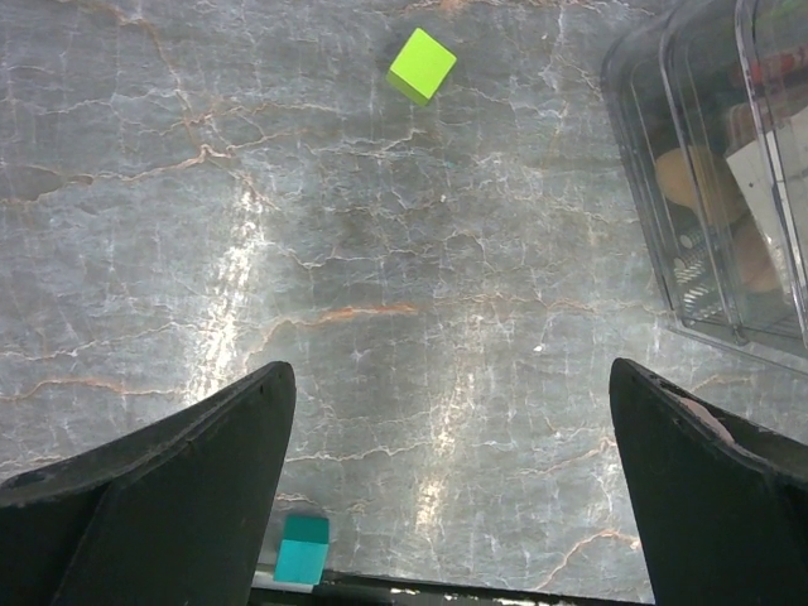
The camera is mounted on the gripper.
To get the teal cube at column 302, row 549 sliding away from the peach sponge, which side of it do I hit, left or right, camera view?
A) left
B) right

B

If the image were rotated 180 degrees in its own plane, which side of the lime cube at column 422, row 66 would the peach sponge be on, left or right?
A) right
B) left

B

